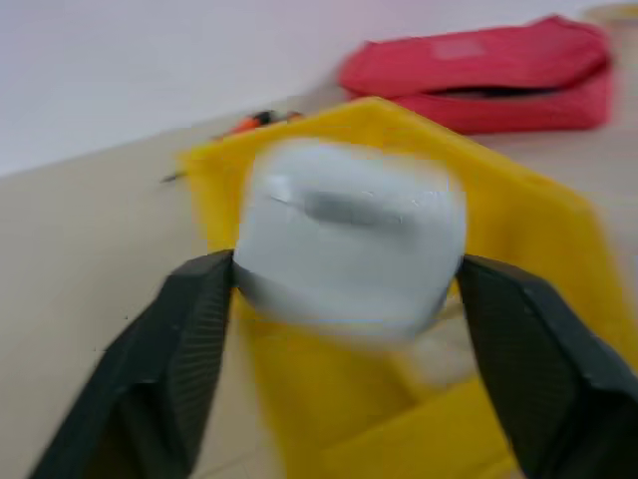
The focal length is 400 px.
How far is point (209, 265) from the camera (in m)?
0.087
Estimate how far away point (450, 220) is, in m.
0.086
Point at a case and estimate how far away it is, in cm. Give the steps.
Location: (349, 240)
Opposite edges: (241, 222), (459, 264)
Apparent size = √((459 − 241)² + (264 − 222)²) = 222 px
Real size ≈ 5.1 cm
Distance = focal length × real size / apparent size = 400 × 5.1 / 222 = 9.2 cm
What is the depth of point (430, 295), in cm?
8.8
